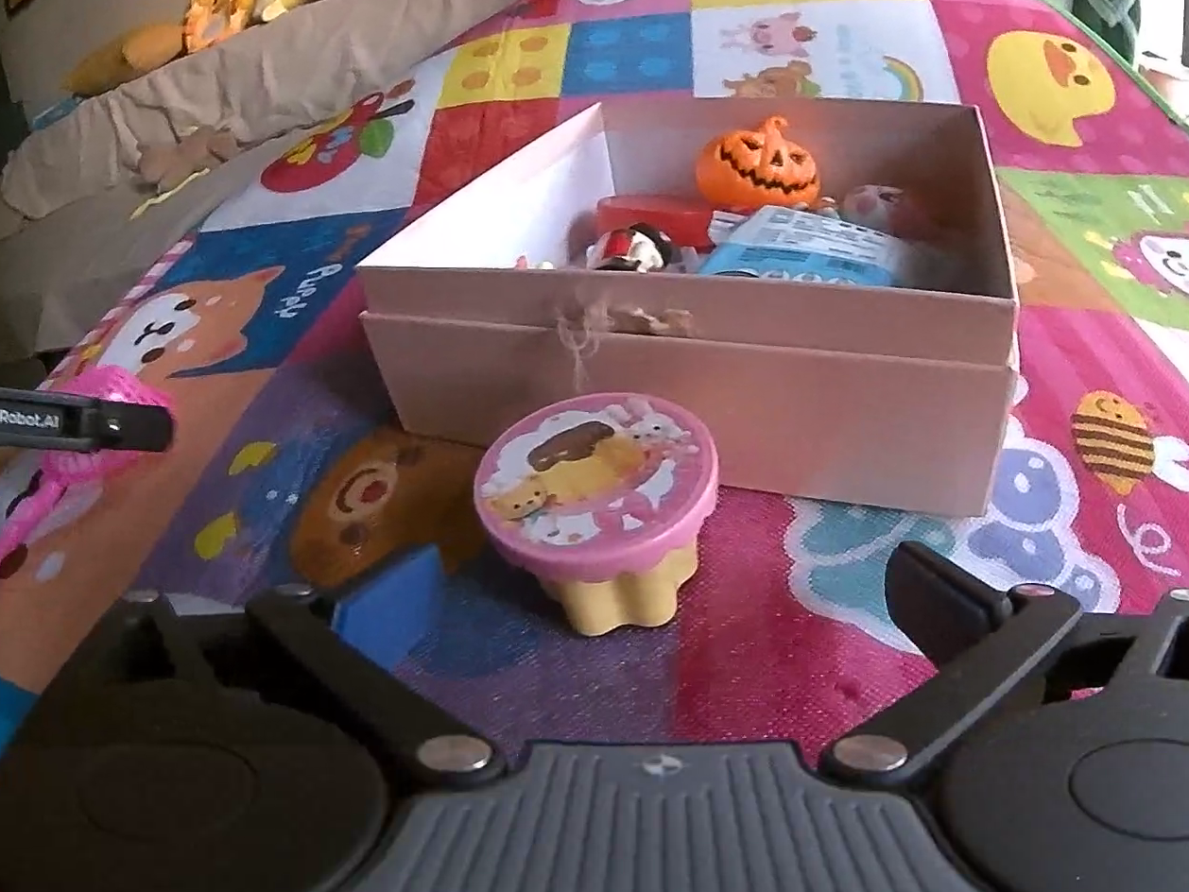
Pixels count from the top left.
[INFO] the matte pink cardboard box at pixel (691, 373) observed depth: 18.4 cm.
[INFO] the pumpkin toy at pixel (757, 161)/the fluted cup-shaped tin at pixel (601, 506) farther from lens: The pumpkin toy.
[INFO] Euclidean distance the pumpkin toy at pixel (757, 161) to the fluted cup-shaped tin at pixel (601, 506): 20.9 cm.
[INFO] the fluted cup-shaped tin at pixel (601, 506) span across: 5.4 cm.
